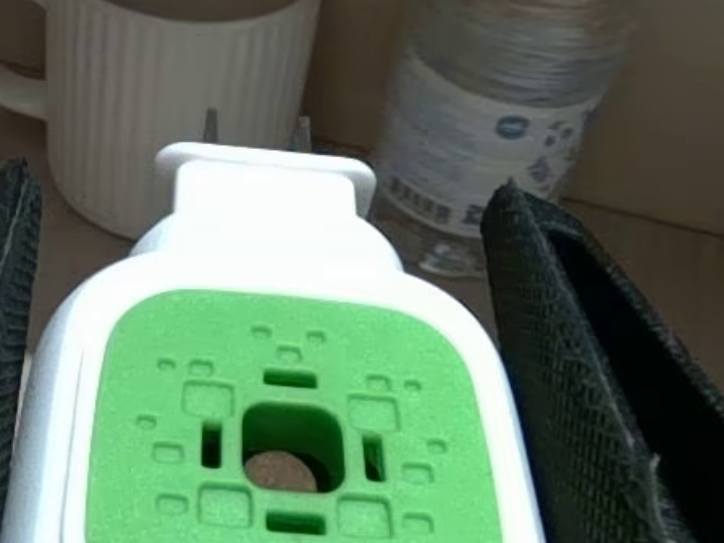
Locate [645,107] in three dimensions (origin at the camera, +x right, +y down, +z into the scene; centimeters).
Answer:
(10.2, -6.1, 40.7)

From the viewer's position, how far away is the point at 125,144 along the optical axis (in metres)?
0.34

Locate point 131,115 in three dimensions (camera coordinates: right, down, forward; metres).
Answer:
(-0.076, -0.052, 0.335)

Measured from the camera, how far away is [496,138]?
341mm

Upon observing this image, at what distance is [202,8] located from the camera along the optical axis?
377 millimetres

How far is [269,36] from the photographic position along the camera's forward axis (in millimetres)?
321

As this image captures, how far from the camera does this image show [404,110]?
355mm

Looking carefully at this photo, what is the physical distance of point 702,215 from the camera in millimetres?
433

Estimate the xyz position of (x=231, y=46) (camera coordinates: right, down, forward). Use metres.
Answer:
(-0.041, -0.070, 0.318)

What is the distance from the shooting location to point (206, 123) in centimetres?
33.8

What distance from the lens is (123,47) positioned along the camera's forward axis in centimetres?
31.7

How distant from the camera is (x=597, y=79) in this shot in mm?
338
